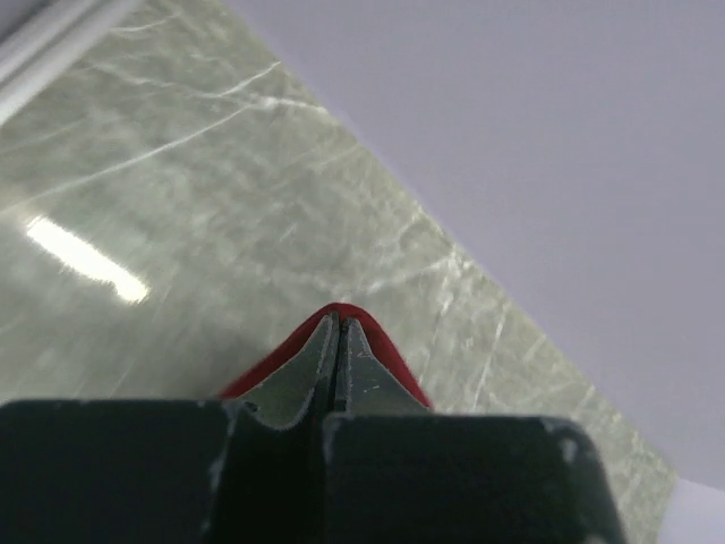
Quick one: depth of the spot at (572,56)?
30 cm
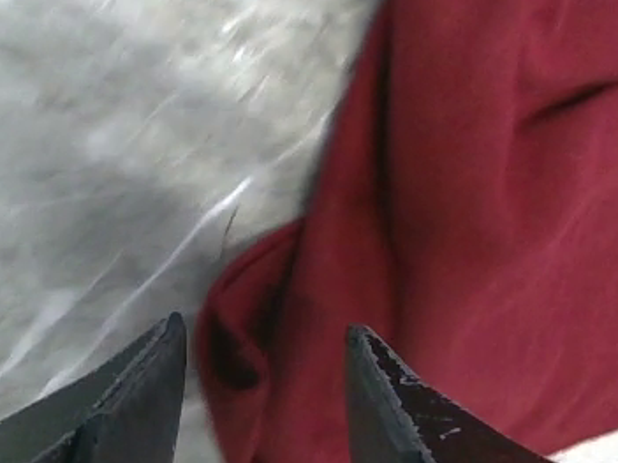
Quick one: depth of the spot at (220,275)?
17 cm
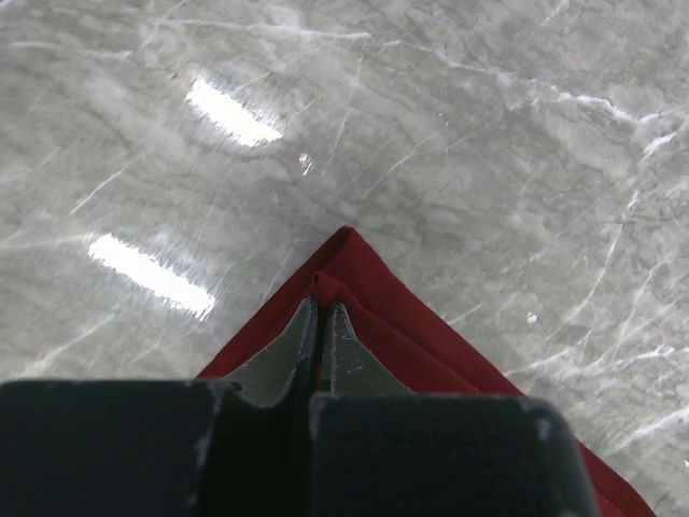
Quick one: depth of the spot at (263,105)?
19 cm
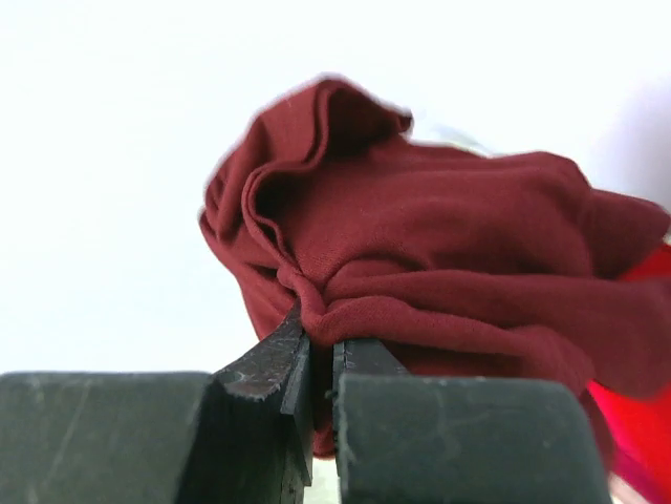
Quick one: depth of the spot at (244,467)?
5 cm
